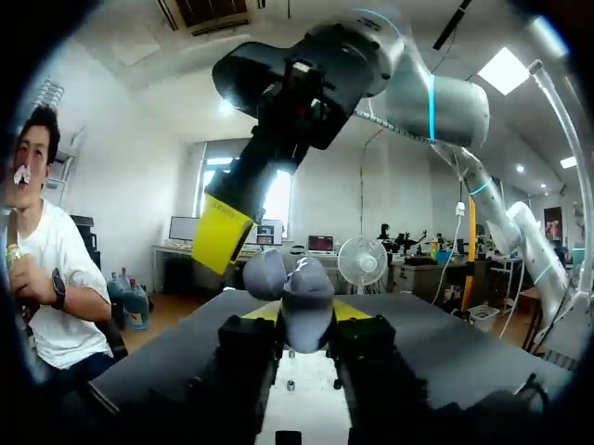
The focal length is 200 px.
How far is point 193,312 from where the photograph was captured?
39.3 centimetres

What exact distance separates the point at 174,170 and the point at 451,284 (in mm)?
3907

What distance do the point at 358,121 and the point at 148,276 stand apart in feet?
12.20

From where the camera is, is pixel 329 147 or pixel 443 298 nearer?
pixel 443 298

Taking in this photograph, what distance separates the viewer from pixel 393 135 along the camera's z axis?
2922mm

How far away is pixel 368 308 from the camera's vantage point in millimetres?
513

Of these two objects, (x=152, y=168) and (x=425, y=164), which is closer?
(x=152, y=168)

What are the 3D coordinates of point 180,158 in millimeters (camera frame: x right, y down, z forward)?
(-2118, -1163, 2669)

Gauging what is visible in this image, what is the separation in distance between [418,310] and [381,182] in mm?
2756

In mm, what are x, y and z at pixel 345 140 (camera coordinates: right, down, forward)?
(654, -1409, 2926)

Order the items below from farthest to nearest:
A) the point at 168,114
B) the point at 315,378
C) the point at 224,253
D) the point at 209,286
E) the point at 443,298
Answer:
the point at 209,286
the point at 168,114
the point at 443,298
the point at 315,378
the point at 224,253

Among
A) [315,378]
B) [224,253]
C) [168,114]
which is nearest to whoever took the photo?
[224,253]

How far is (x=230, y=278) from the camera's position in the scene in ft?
8.91

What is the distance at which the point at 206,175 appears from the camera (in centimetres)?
300.1

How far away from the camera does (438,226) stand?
2766 mm

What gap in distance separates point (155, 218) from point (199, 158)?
1.32m

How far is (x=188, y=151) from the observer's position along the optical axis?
9.507 ft

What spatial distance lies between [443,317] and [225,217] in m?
0.55

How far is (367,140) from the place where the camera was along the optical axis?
2895mm

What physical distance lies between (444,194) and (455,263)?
2.11 m

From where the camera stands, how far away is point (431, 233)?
2.78 meters

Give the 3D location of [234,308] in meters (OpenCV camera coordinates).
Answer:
(-0.193, 0.221, 0.472)

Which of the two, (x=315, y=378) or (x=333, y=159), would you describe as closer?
(x=315, y=378)
